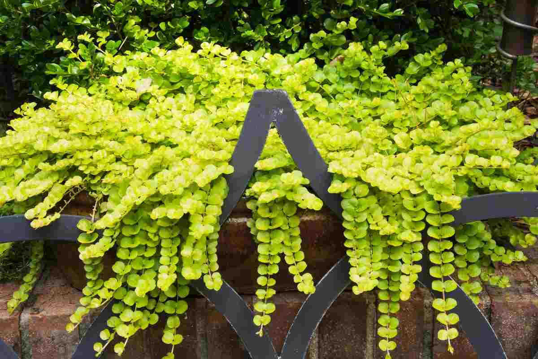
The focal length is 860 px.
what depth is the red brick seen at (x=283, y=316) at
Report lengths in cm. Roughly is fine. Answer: Close to 106 centimetres.
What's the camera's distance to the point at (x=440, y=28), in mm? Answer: Roughly 1371 millimetres.
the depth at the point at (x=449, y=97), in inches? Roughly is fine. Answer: Maybe 45 inches.
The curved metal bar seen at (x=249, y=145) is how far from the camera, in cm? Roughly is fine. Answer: Roughly 94 centimetres.
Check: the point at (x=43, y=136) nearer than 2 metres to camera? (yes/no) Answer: Yes.
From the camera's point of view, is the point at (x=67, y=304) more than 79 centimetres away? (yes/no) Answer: Yes.
